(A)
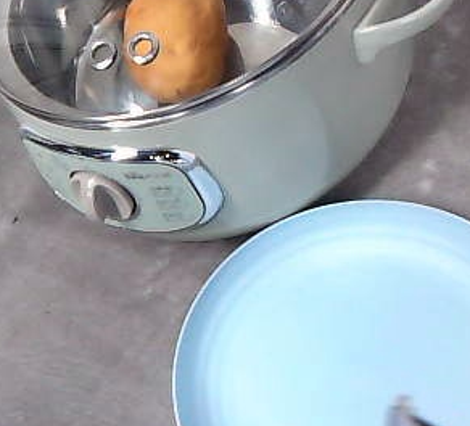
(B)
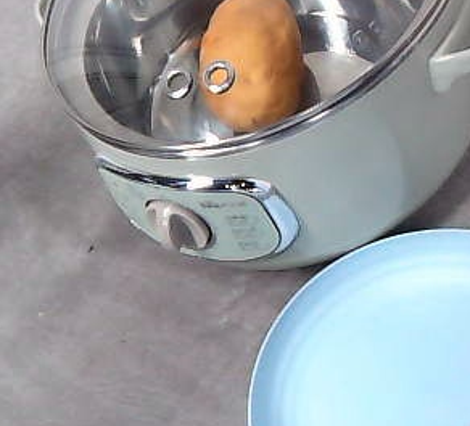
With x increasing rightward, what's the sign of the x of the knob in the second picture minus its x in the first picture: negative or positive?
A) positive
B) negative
A) positive

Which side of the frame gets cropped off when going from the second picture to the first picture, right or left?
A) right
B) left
B) left

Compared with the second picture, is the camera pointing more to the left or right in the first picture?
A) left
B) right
B) right

